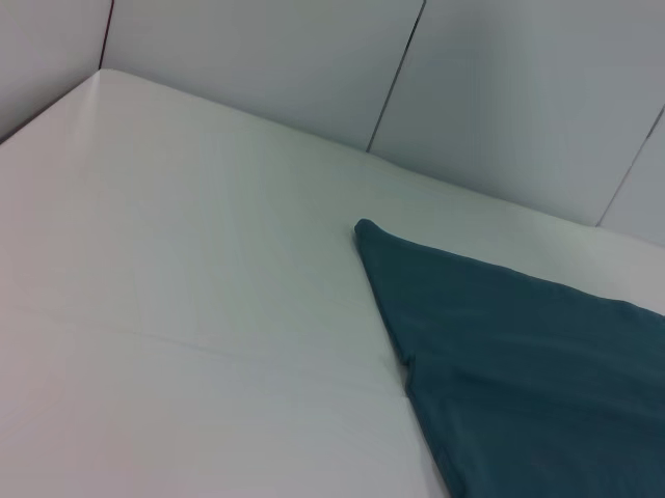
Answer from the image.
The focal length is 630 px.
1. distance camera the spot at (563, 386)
Somewhere near 48.0 cm.
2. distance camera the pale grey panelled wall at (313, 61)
Somewhere near 87.9 cm.
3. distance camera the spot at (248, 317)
Somewhere near 41.9 cm.
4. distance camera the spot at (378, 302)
Somewhere near 50.4 cm.
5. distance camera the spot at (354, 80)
Somewhere near 89.5 cm.
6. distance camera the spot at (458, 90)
Somewhere near 90.9 cm.
